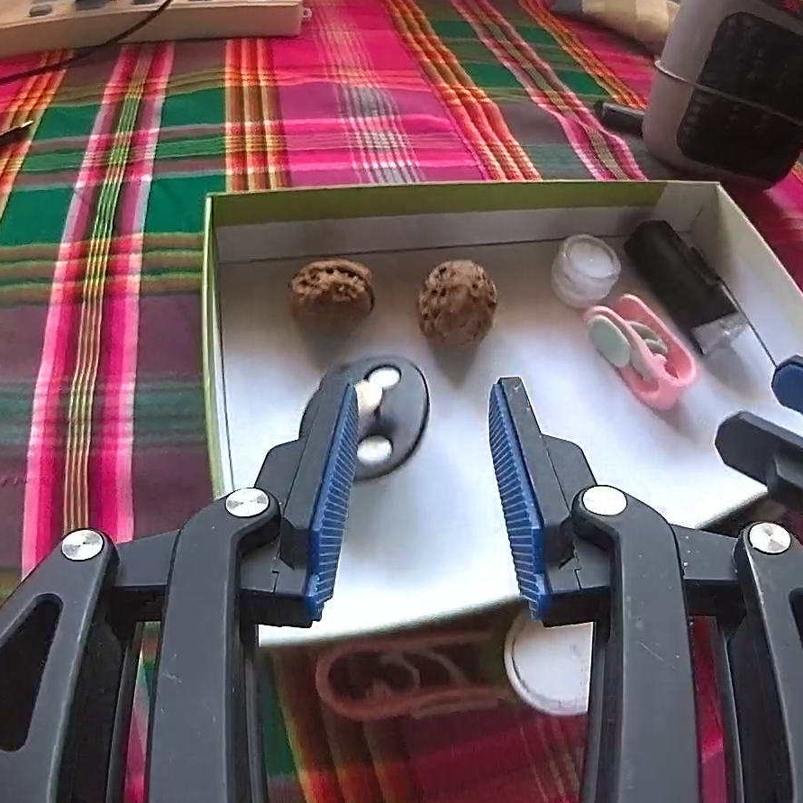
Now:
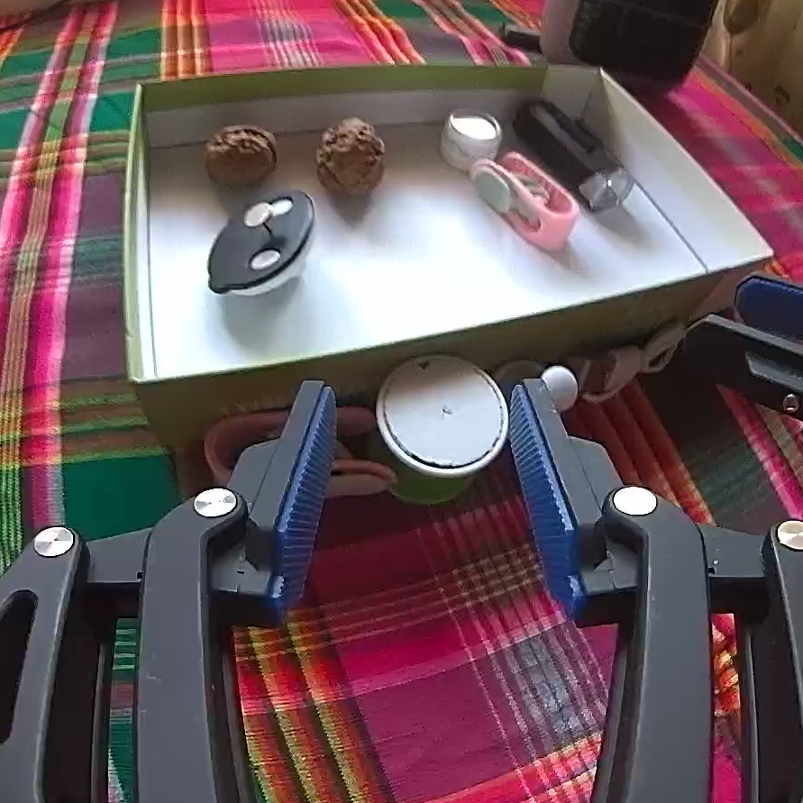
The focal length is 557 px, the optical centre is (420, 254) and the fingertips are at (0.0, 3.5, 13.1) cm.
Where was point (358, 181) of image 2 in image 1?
[467, 340]
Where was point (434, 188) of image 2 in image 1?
[544, 333]
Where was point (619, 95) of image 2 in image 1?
[733, 215]
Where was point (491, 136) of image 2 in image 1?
[609, 273]
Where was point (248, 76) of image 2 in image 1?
[339, 190]
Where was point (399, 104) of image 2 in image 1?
[507, 224]
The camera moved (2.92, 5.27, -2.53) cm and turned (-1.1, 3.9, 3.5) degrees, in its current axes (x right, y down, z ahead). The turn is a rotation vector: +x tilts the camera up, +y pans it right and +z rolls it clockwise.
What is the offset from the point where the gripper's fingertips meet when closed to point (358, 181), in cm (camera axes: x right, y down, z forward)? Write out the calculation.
Match in image 1: (467, 340)
Lens distortion: small
Without the rotation = (467, 340) rotated by (1.1, -3.9, -3.5) degrees = (434, 327)
Shift in y = 327 − 181 = 146 px
Pixels from centre = 327 − 254 = 73 px
Depth = (focal length × move down − pixels from centre × move ahead) ÷ shift = (557 × 5.27 − 73 × (-2.53)) ÷ 146 = (2935.39 − (-184.69)) ÷ 146 = 3120.08 ÷ 146 = 21.4 cm
Right of the camera = (x − centre x) × depth ÷ focal length = (358 − 420) × 21.4 ÷ 557 = -2.4 cm
Down from the camera = (y − centre y) × depth ÷ focal length = (181 − 254) × 21.4 ÷ 557 = -2.8 cm
From the fingertips = (right, down, depth) − fingertips = (-2.4, -2.8, 21.4) − (0.0, 3.5, 13.1) = (-2.4, -6.3, 8.3) cm
Between the fingers? no
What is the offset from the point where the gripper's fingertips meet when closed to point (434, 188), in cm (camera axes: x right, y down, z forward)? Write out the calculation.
Match in image 1: (544, 333)
Lens distortion: small
Without the rotation = (544, 333) rotated by (1.1, -3.9, -3.5) degrees = (509, 315)
Shift in y = 315 − 188 = 127 px
Pixels from centre = 315 − 254 = 61 px
Depth = (focal length × move down − pixels from centre × move ahead) ÷ shift = (557 × 5.27 − 61 × (-2.53)) ÷ 127 = (2935.39 − (-154.33)) ÷ 127 = 3089.72 ÷ 127 = 24.3 cm
Right of the camera = (x − centre x) × depth ÷ focal length = (434 − 420) × 24.3 ÷ 557 = 0.6 cm
Down from the camera = (y − centre y) × depth ÷ focal length = (188 − 254) × 24.3 ÷ 557 = -2.9 cm
From the fingertips = (right, down, depth) − fingertips = (0.6, -2.9, 24.3) − (0.0, 3.5, 13.1) = (0.6, -6.4, 11.2) cm
Between the fingers? no
